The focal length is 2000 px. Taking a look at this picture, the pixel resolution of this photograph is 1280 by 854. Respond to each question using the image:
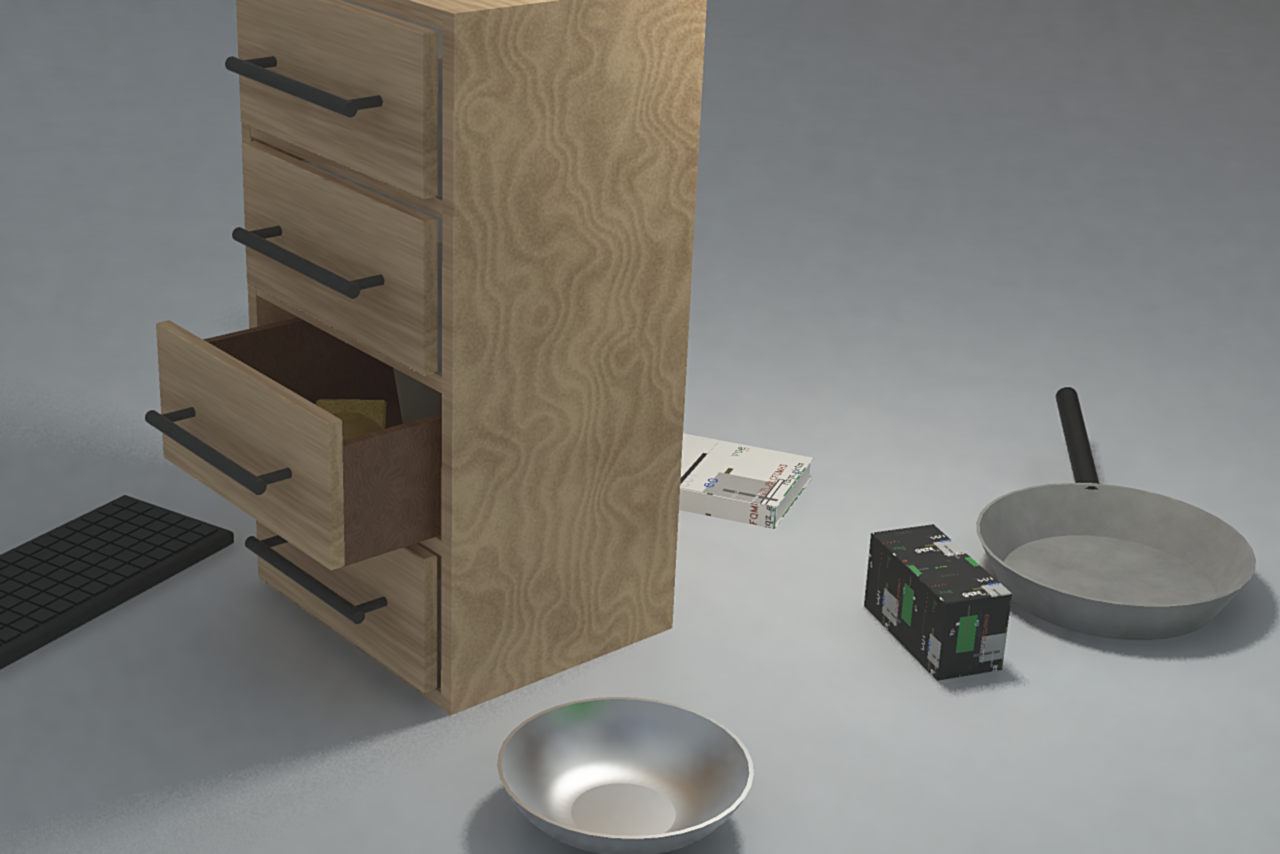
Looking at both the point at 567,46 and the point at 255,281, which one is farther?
the point at 255,281

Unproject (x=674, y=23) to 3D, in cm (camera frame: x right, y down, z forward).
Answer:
(2.5, -29.1, 144.0)

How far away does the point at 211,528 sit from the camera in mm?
1755

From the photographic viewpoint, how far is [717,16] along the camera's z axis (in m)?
3.946

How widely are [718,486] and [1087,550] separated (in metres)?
0.342

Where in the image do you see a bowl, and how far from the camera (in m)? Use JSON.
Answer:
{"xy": [625, 774], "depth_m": 1.447}

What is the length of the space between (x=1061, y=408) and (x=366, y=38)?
0.885 meters

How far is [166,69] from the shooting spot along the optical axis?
3.359 m

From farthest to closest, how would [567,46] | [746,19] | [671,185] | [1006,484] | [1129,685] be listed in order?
[746,19] > [1006,484] > [1129,685] > [671,185] > [567,46]

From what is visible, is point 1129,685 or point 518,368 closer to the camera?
point 518,368

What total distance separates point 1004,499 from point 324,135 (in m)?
0.729

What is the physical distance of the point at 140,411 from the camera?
2028mm

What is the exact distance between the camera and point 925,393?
7.093ft

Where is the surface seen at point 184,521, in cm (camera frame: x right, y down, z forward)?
(-40.3, 8.4, 176.6)

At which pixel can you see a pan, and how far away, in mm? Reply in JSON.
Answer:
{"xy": [1111, 551], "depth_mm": 1817}

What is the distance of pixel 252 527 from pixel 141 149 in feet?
4.174

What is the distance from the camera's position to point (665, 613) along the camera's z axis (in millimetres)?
1647

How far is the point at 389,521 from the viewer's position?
1443 millimetres

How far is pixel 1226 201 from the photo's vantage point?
2.894 metres
